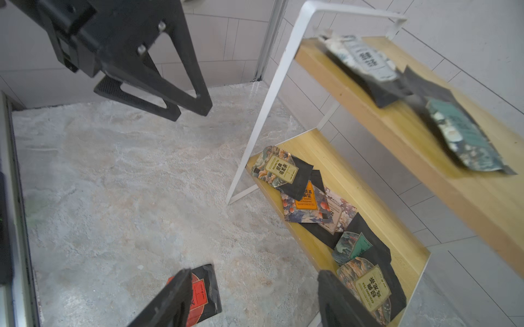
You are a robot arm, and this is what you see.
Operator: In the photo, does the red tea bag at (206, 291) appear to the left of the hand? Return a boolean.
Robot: true
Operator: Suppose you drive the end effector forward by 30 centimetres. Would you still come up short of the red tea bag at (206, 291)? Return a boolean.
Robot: false
